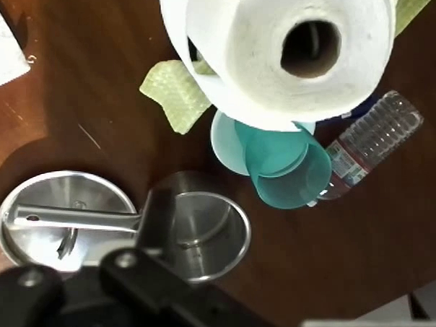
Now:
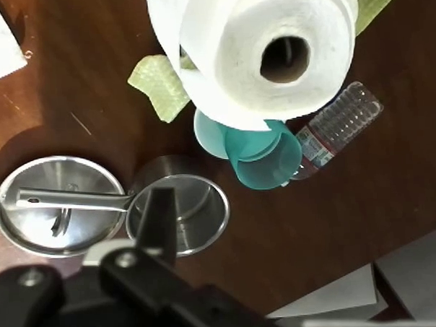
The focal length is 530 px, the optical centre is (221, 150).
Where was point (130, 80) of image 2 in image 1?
[142, 88]
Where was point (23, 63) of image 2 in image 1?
[26, 68]
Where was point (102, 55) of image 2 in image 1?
[111, 61]
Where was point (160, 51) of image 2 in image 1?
[174, 56]
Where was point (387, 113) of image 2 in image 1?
[427, 127]
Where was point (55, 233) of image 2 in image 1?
[60, 255]
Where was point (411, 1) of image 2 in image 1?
out of view
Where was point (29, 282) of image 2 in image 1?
on the gripper
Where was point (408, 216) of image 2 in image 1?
out of view
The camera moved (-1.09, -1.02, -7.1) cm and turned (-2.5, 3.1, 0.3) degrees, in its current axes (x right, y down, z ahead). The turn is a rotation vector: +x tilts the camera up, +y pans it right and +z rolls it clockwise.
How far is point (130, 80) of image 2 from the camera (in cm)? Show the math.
Same point in image 1: (142, 88)
Lens distortion: small
With the camera's turn undone = (142, 88) rotated by (2.5, -3.1, -0.3) degrees = (111, 64)
Disparity in x = 111 - 130 = -19 px
Pixels from centre = 111 - 221 = -110 px
Depth = (focal length * move right - pixels from centre * move ahead) / disparity = (530 * (-1.09) - (-110) * (-7.1)) / (-19) = (-577.7 - 781) / (-19) = -1358.7 / (-19) = 71.5 cm
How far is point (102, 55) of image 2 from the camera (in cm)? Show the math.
Same point in image 1: (111, 61)
Lens distortion: small
With the camera's turn undone = (111, 61) rotated by (2.5, -3.1, -0.3) degrees = (79, 36)
Disparity in x = 79 - 102 = -23 px
Pixels from centre = 79 - 221 = -142 px
Depth = (focal length * move right - pixels from centre * move ahead) / disparity = (530 * (-1.09) - (-142) * (-7.1)) / (-23) = (-577.7 - 1008.2) / (-23) = -1585.9 / (-23) = 69.0 cm
